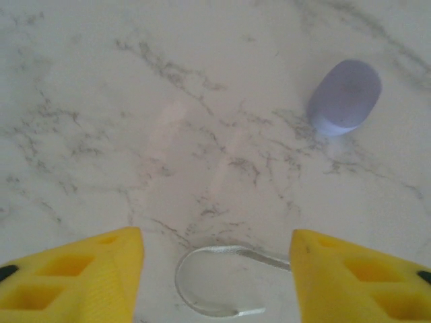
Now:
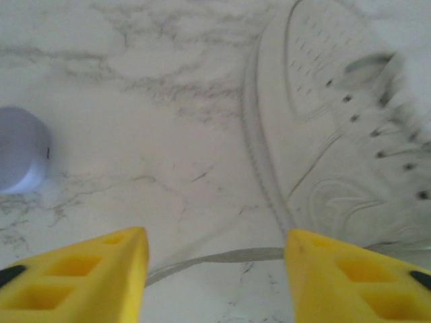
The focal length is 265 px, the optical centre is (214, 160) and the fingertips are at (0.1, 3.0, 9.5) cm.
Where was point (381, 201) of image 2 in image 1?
out of view
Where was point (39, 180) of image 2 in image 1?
[341, 133]
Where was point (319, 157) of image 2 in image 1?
out of view
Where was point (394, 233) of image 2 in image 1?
out of view
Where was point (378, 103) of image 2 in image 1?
out of view
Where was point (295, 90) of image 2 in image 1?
out of view
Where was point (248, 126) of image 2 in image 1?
out of view
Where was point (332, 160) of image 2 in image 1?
out of view
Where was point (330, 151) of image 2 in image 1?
out of view
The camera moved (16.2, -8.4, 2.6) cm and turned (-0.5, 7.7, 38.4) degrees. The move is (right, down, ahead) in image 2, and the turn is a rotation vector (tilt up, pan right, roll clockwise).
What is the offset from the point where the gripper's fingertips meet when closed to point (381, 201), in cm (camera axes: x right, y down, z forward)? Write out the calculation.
Same point in image 1: out of view, so can't triangulate
Depth by eye ≈ 12.0 cm
Right of the camera = (x − centre x) × depth / focal length = (381 − 214) × 12.0 / 265 = 7.6 cm
Down from the camera = (y − centre y) × depth / focal length = (201 − 160) × 12.0 / 265 = 1.9 cm
Offset = (right, down, depth) − fingertips = (7.6, 1.9, 12.0) − (0.1, 3.0, 9.5) = (7.5, -1.1, 2.5) cm
Between the fingers? no
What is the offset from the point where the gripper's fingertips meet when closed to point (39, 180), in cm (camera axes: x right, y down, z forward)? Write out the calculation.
Same point in image 1: (341, 133)
Lens distortion: small
Corrected for the turn = (341, 133) rotated by (0.5, -7.7, -38.4) degrees = (260, 73)
Parallax in x = 260 − 39 = 221 px
Pixels from centre = 260 − 214 = 46 px
Depth = (focal length × move right − pixels from centre × move ahead) / parallax = (265 × 16.2 − 46 × 2.6) / 221 = (4293 − 119.6) / 221 = 4173.4 / 221 = 18.9 cm
Right of the camera ≈ -12.7 cm
Down from the camera ≈ 1.5 cm
Offset = (right, down, depth) − fingertips = (-12.7, 1.5, 18.9) − (0.1, 3.0, 9.5) = (-12.8, -1.5, 9.4) cm
Between the fingers? no
